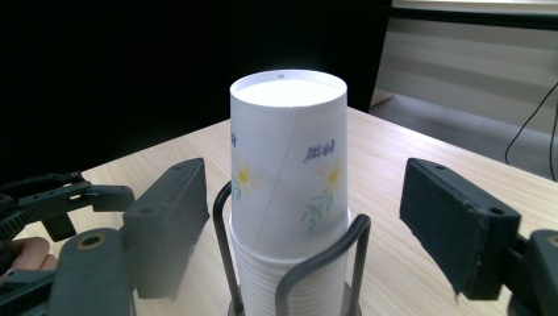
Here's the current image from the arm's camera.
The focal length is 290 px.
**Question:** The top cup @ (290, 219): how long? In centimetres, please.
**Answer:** Estimated 9.7cm.

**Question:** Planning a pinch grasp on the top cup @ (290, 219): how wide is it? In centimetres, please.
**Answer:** Close to 5.5cm.

